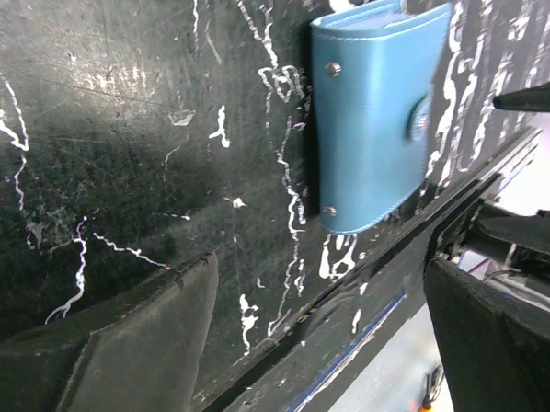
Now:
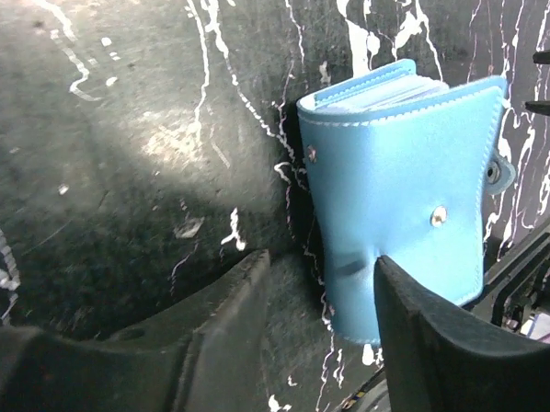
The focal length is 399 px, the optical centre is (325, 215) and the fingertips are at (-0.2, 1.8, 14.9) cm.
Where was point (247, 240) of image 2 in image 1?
[231, 139]
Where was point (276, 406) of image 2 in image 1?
[246, 305]
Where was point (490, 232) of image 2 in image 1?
[432, 169]
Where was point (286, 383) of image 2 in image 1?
[255, 285]
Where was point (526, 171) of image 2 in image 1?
[466, 116]
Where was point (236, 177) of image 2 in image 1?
[225, 75]
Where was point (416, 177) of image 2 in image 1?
[398, 89]
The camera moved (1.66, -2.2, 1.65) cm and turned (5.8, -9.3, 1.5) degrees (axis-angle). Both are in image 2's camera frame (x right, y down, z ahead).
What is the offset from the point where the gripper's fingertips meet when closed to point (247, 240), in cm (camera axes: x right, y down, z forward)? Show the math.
Same point in image 1: (231, 139)
Lens distortion: small
Corrected for the turn = (231, 139) rotated by (-5.8, 9.3, -1.5) degrees = (297, 183)
Parallax in y = 183 - 240 = -57 px
Pixels from centre = 183 - 215 = -32 px
Depth = (focal length × move down - pixels from centre × move ahead) / parallax = (399 × (-2.2) - (-32) × 1.65) / (-57) = (-877.8 - (-52.8)) / (-57) = -825 / (-57) = 14.5 cm
Right of the camera = (x - centre x) × depth / focal length = (247 - 325) × 14.5 / 399 = -2.8 cm
Down from the camera = (y - centre y) × depth / focal length = (240 - 215) × 14.5 / 399 = 0.9 cm
From the fingertips = (right, down, depth) - fingertips = (-2.8, 0.9, 14.5) - (-0.2, 1.8, 14.9) = (-2.6, -0.9, -0.4) cm
Between the fingers? maybe
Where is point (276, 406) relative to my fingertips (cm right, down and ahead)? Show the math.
Same point in image 1: (246, 305)
Lens distortion: small
Corrected for the turn = (246, 305) rotated by (-5.8, 9.3, -1.5) degrees = (313, 348)
Parallax in y = 348 - 406 = -58 px
Pixels from centre = 348 - 215 = 133 px
Depth = (focal length × move down - pixels from centre × move ahead) / parallax = (399 × (-2.2) - 133 × 1.65) / (-58) = (-877.8 - 219.45) / (-58) = -1097.25 / (-58) = 18.9 cm
Right of the camera = (x - centre x) × depth / focal length = (276 - 325) × 18.9 / 399 = -2.3 cm
Down from the camera = (y - centre y) × depth / focal length = (406 - 215) × 18.9 / 399 = 9.0 cm
From the fingertips = (right, down, depth) - fingertips = (-2.3, 9.0, 18.9) - (-0.2, 1.8, 14.9) = (-2.1, 7.2, 4.0) cm
Between the fingers? no
